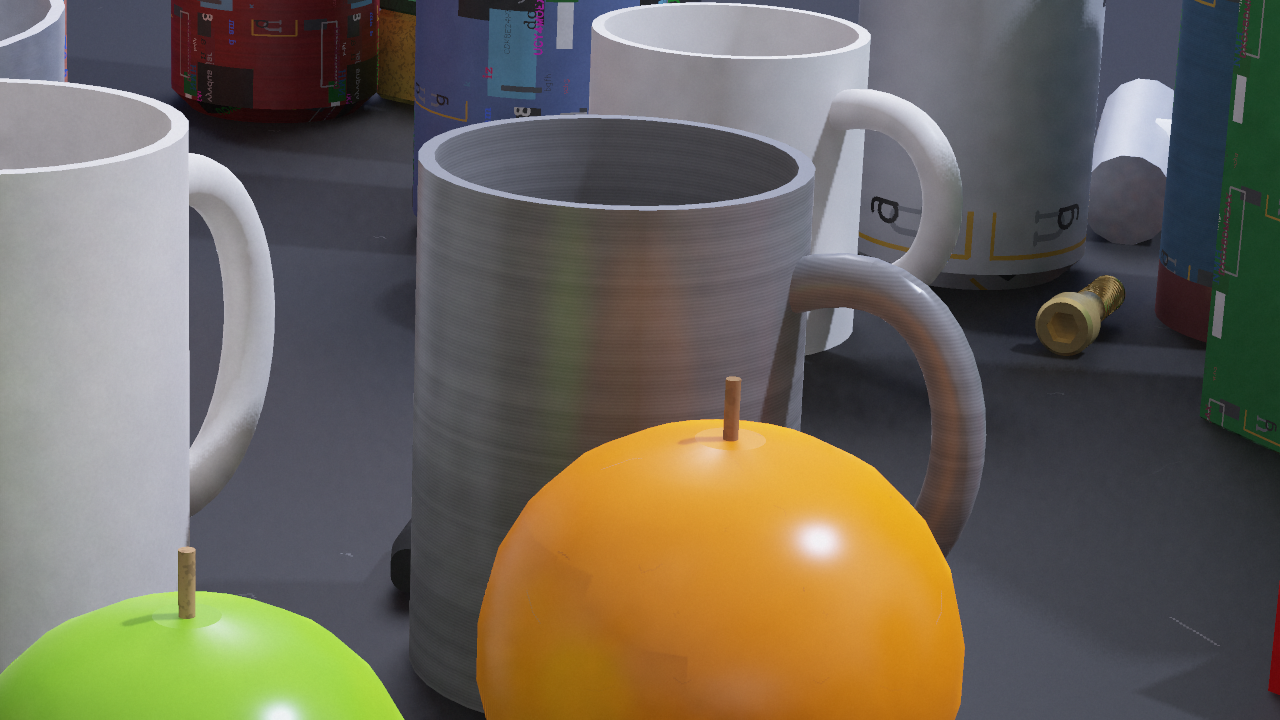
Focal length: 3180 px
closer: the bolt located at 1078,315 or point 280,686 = Point 280,686.
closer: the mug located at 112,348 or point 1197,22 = The mug located at 112,348.
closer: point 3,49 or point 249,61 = Point 3,49.
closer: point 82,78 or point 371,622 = Point 371,622.
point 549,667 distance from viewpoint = 49.6 centimeters.
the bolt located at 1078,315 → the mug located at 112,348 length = 33.7 centimeters.
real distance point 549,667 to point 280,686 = 6.0 centimeters.
